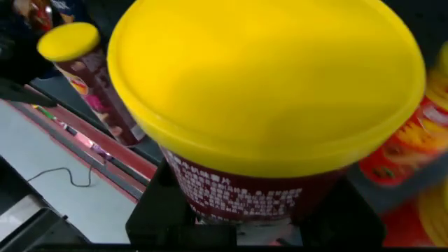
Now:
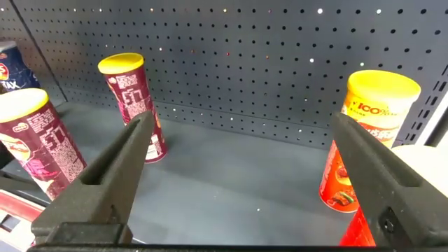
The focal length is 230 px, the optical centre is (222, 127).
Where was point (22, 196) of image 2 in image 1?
[82, 116]
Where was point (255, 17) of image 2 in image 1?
out of view
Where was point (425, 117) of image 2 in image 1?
out of view
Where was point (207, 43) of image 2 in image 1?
out of view
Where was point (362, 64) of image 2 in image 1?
out of view
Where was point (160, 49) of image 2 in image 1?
out of view
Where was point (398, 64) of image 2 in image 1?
out of view
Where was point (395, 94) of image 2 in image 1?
out of view
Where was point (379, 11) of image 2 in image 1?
out of view
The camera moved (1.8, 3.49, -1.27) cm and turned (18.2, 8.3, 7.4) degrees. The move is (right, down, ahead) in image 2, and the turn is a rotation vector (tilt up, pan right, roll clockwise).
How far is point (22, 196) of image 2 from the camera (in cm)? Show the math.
In image 1: (82, 116)
Lens distortion: small
Without the rotation = (82, 116) rotated by (-18.2, -8.3, -7.4) degrees = (27, 218)
Parallax in y = 218 - 196 = 22 px
Pixels from centre = 218 - 127 = 91 px
Depth = (focal length * move down - pixels from centre * move ahead) / parallax = (230 * 3.49 - 91 * (-1.27)) / 22 = (802.7 - (-115.57)) / 22 = 918.27 / 22 = 41.7 cm
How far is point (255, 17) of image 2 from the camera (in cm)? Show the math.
In image 1: out of view, so can't triangulate
Depth: about 36.1 cm
